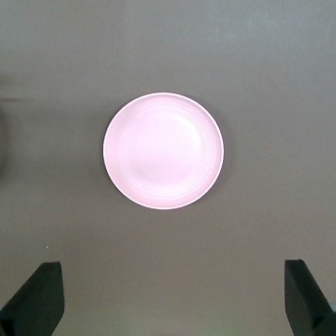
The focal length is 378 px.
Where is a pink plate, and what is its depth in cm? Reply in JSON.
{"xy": [164, 150], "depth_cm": 63.3}
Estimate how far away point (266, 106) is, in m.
0.632
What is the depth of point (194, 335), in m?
0.704
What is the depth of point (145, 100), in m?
0.612
